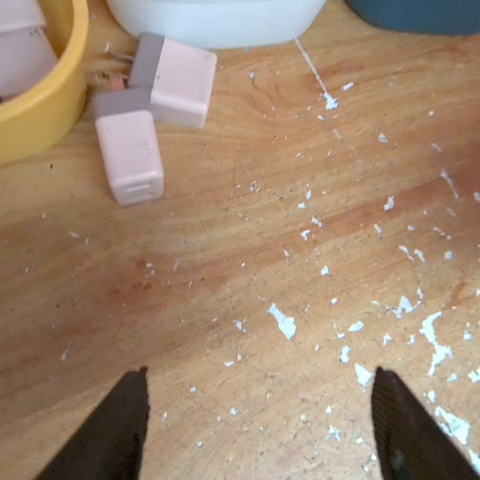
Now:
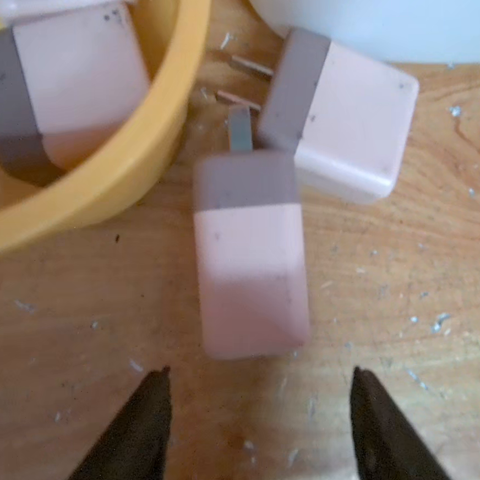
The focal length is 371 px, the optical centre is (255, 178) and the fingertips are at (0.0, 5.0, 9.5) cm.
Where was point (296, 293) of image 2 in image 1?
[152, 149]
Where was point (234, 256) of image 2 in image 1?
[118, 136]
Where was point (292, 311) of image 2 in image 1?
[152, 157]
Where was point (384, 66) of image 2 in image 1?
[197, 48]
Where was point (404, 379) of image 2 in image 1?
[235, 217]
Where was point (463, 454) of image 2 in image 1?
[272, 250]
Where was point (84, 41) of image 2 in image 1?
[19, 47]
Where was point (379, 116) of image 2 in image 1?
[196, 74]
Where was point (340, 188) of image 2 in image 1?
[180, 114]
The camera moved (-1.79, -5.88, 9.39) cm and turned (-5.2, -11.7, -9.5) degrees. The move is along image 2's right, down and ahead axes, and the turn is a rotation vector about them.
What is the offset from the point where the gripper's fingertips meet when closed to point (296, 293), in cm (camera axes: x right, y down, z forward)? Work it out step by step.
In image 1: (152, 149)
Lens distortion: small
Corrected for the turn = (152, 149) rotated by (5.2, 11.7, 9.5) degrees = (238, 106)
Parallax in y = 106 - 293 = -187 px
Pixels from centre = 106 - 178 = -72 px
Depth = (focal length * move down - pixels from centre * move ahead) / parallax = (371 * (-5.88) - (-72) * 9.39) / (-187) = (-2181.48 - (-676.08)) / (-187) = -1505.4 / (-187) = 8.1 cm
Right of the camera ≈ 0.9 cm
Down from the camera ≈ 2.3 cm
From the fingertips = (right, down, depth) - fingertips = (0.9, 2.3, 8.1) - (0.0, 5.0, 9.5) = (0.9, -2.7, -1.4) cm
Would closing now pinch that exact spot? no
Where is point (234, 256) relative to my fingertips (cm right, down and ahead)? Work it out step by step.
In image 1: (118, 136)
Lens distortion: small
Corrected for the turn = (118, 136) rotated by (5.2, 11.7, 9.5) degrees = (208, 89)
Parallax in y = 89 - 256 = -167 px
Pixels from centre = 89 - 178 = -89 px
Depth = (focal length * move down - pixels from centre * move ahead) / parallax = (371 * (-5.88) - (-89) * 9.39) / (-167) = (-2181.48 - (-835.71)) / (-167) = -1345.77 / (-167) = 8.1 cm
Right of the camera = (x - centre x) * depth / focal length = (234 - 255) * 8.1 / 371 = -0.5 cm
Down from the camera = (y - centre y) * depth / focal length = (256 - 178) * 8.1 / 371 = 1.7 cm
From the fingertips = (right, down, depth) - fingertips = (-0.5, 1.7, 8.1) - (0.0, 5.0, 9.5) = (-0.5, -3.3, -1.4) cm
Would closing now pinch that exact spot? no
